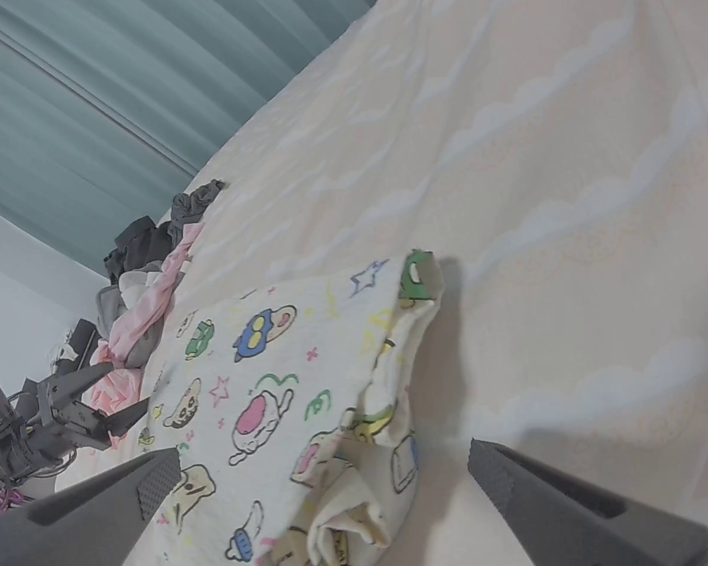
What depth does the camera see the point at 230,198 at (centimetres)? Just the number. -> 60.7
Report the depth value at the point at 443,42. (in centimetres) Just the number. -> 21.0
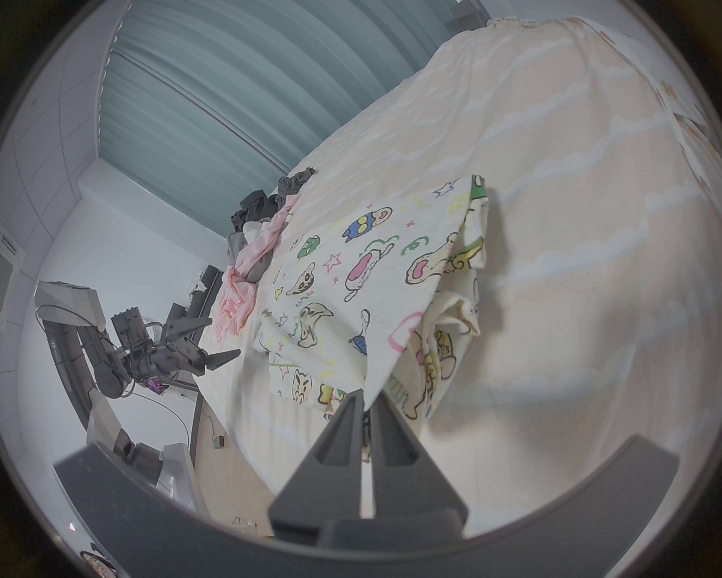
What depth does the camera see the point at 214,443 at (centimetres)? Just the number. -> 118.2
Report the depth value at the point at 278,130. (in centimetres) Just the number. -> 115.2
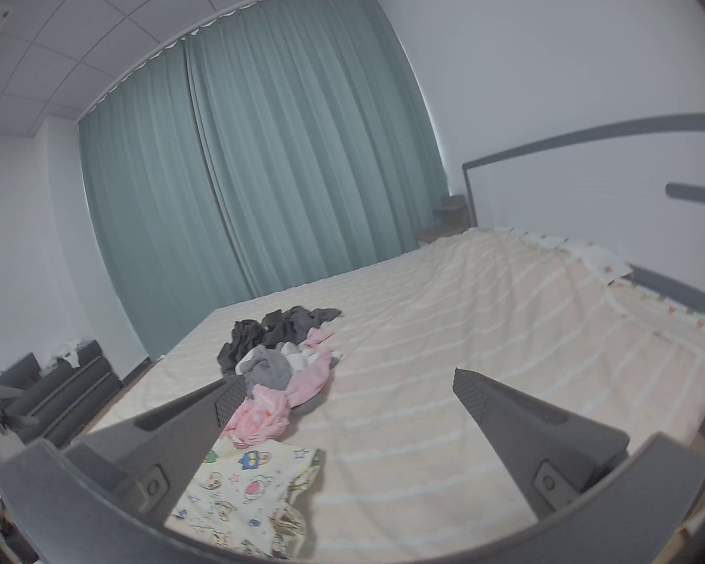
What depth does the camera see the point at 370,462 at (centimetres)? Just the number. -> 32.2
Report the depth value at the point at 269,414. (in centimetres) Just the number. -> 40.2
